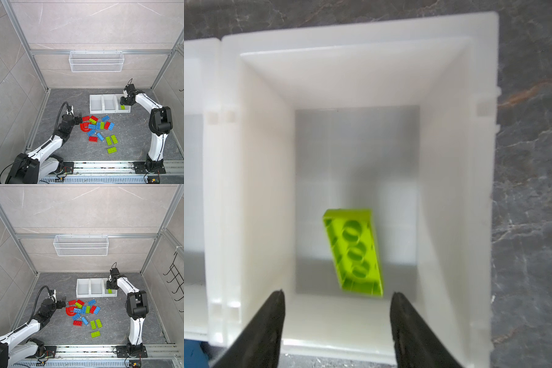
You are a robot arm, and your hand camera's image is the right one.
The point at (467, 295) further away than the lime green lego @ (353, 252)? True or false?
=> false
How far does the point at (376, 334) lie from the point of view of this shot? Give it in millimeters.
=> Depth: 135 mm.
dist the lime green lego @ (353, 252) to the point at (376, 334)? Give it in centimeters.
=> I'd say 5.3 cm.
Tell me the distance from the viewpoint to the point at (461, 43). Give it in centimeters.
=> About 9.3 cm from the camera.
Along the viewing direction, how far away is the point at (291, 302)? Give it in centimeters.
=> 15.2 cm.
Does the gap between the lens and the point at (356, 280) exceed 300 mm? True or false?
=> false
